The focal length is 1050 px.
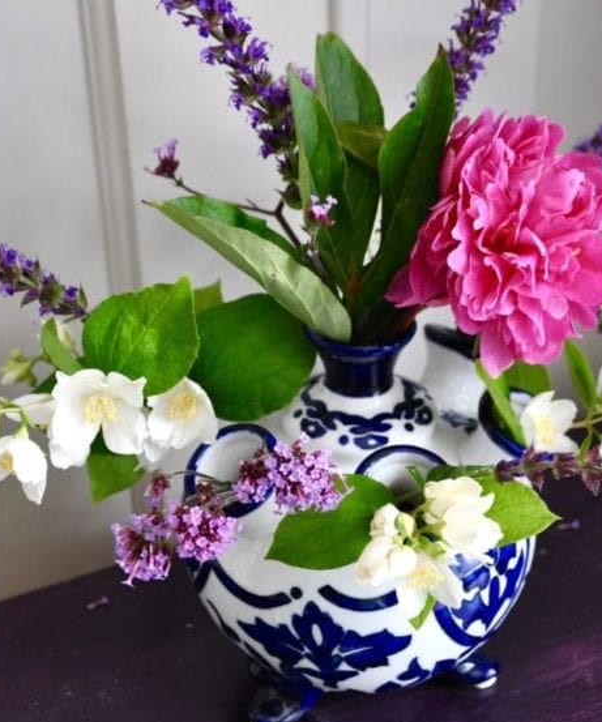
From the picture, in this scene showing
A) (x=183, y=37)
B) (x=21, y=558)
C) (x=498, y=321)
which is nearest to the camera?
(x=498, y=321)

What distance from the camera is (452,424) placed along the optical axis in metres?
0.58

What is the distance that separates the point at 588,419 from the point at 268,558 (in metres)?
0.19

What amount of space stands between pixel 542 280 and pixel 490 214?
0.12ft

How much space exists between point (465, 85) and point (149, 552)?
291 millimetres

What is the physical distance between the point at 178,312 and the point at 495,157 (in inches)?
6.3

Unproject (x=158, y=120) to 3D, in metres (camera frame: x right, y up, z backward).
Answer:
(-0.09, 0.16, -0.68)

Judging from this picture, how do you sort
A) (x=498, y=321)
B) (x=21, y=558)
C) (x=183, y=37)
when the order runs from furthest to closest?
(x=21, y=558) > (x=183, y=37) > (x=498, y=321)

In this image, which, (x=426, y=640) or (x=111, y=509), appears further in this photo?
(x=111, y=509)

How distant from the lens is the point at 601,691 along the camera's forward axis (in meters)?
0.62

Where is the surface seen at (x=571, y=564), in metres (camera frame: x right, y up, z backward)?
(0.19, -0.14, -0.73)

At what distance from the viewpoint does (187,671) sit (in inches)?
25.7

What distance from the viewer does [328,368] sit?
55 centimetres

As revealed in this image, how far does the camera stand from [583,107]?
83cm

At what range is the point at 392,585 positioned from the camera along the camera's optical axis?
0.51 metres

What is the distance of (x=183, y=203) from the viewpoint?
0.50m

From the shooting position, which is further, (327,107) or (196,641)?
(196,641)

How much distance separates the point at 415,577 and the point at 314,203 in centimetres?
17

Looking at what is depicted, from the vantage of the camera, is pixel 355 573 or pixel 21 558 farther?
pixel 21 558

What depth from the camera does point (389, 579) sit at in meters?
0.48

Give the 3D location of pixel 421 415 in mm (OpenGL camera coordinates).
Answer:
(64, -29, -559)

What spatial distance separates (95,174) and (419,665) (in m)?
0.37

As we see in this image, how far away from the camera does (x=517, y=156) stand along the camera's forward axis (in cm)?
46
